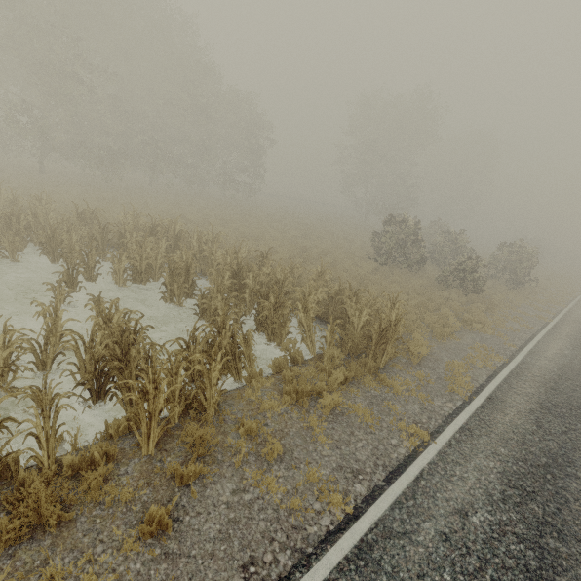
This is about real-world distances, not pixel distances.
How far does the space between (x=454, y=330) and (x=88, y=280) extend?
14234mm

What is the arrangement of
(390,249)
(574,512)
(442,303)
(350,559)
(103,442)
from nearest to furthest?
(350,559) < (103,442) < (574,512) < (442,303) < (390,249)

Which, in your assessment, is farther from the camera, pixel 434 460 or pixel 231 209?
pixel 231 209

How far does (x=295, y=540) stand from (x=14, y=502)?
11.4ft

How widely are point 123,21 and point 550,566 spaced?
34.3 m

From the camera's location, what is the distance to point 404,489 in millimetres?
5329

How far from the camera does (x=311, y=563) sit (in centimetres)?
405

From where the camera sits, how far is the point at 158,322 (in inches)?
391

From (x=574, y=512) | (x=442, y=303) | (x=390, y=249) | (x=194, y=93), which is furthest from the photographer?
(x=194, y=93)

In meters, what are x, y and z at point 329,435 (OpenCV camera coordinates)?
(0.76, 2.87, 6.30)

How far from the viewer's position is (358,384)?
8132mm

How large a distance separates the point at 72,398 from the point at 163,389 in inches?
155

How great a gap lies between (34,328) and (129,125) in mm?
25788

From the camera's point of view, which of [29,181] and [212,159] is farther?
[212,159]

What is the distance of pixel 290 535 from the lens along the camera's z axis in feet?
14.5

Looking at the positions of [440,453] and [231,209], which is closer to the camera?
[440,453]

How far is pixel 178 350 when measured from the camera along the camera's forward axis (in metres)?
6.62

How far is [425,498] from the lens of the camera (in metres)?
5.25

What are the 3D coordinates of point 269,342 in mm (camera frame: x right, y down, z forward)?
(-651, 1578, 9556)

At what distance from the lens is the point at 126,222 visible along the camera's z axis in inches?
549

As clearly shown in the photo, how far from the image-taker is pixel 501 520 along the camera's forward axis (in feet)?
16.9
